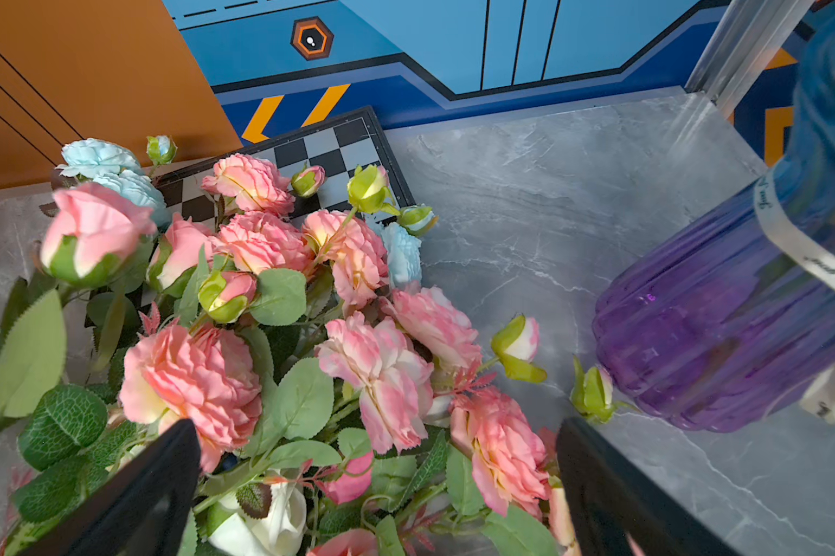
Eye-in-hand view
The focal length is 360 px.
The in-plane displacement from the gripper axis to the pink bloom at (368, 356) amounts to 6 mm to the left and 52 mm down.
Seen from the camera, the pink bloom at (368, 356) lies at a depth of 190 mm.
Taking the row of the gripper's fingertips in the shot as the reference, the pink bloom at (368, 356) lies above it.
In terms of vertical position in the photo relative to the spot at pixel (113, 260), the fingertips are further down.
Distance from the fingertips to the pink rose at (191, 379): 125 mm.
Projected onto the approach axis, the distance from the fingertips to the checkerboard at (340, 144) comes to 339 mm.
